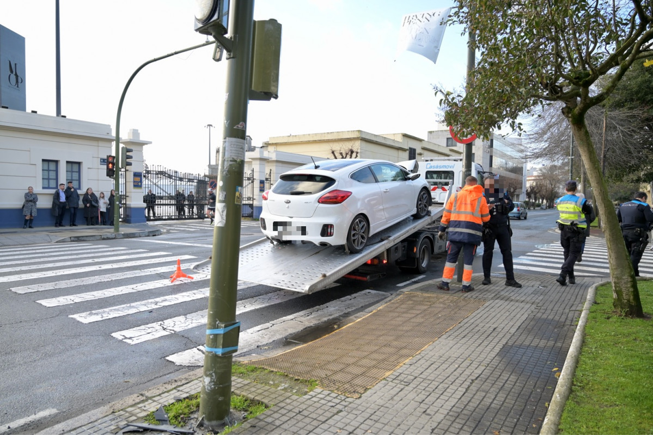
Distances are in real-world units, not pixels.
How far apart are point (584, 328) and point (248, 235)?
14.4 meters

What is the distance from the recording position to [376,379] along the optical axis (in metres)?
4.10

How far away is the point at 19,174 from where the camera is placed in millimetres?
18672

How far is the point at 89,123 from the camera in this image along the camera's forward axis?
20.6 metres

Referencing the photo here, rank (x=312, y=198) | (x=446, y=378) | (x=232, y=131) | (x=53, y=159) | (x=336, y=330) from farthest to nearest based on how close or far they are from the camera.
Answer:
(x=53, y=159) > (x=312, y=198) > (x=336, y=330) > (x=446, y=378) > (x=232, y=131)

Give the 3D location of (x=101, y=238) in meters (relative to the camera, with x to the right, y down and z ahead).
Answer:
(-8.22, 0.77, 16.91)

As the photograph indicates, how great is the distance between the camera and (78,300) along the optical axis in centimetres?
725

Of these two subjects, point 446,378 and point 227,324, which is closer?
point 227,324

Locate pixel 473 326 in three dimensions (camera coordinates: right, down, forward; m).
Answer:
(1.80, 1.33, 5.68)

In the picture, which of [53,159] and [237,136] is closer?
[237,136]

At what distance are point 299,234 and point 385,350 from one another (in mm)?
3297

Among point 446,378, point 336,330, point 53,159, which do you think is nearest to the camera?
point 446,378

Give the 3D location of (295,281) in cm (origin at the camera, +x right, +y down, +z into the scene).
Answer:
(-46, 96, 693)

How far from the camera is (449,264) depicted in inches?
310

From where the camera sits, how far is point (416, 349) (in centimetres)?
489

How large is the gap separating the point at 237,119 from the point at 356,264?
4.53 metres

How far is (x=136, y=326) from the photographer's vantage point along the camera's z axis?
6105 mm

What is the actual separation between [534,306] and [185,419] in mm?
5203

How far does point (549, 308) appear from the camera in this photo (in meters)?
6.56

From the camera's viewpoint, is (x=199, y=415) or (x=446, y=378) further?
(x=446, y=378)

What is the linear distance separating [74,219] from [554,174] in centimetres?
5997

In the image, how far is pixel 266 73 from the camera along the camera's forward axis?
139 inches

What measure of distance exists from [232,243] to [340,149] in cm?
3380
